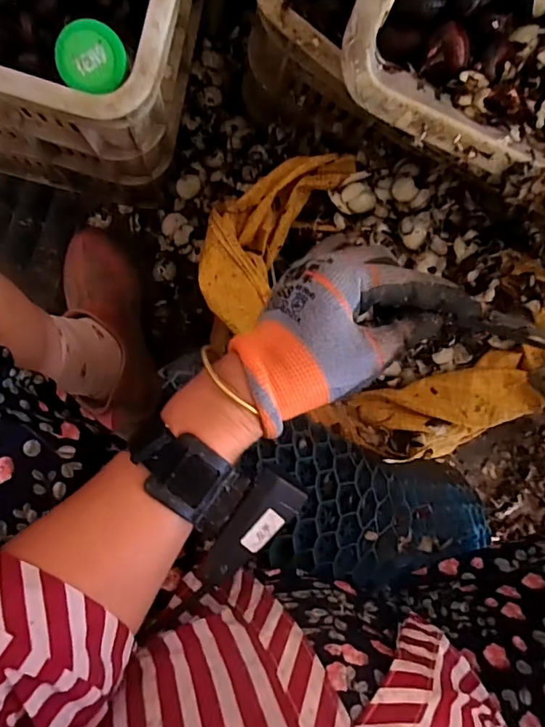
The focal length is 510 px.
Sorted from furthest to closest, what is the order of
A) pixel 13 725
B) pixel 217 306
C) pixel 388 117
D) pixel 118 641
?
pixel 217 306, pixel 388 117, pixel 118 641, pixel 13 725

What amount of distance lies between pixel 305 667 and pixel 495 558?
0.201 metres

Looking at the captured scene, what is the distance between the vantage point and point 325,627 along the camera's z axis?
0.921 ft

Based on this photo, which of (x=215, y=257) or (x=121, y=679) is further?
(x=215, y=257)

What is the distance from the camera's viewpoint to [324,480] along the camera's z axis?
39.9 cm

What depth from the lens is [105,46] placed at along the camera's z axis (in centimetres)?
35.3

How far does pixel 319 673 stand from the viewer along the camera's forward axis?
24.1 centimetres

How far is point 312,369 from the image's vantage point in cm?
25.4

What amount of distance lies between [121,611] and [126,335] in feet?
1.240

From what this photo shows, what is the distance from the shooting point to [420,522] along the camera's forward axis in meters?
0.414

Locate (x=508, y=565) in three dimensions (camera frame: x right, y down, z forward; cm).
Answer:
(17.2, 14.8, 37.2)

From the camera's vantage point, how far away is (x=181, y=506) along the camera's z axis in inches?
9.69

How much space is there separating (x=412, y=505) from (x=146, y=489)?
0.251 meters

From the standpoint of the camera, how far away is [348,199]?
0.475 m

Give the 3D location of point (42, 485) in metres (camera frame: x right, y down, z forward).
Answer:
(-0.119, 0.063, 0.262)

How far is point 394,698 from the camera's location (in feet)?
0.790

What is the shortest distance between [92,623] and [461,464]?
588 mm

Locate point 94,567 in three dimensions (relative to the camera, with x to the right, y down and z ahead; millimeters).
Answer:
(-80, 93, 229)

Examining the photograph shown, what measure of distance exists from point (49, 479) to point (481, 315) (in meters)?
0.253

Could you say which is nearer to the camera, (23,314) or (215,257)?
(23,314)

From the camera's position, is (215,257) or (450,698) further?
(215,257)

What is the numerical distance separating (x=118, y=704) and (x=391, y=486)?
246mm

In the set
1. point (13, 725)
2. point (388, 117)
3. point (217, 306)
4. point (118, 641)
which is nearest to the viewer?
point (13, 725)
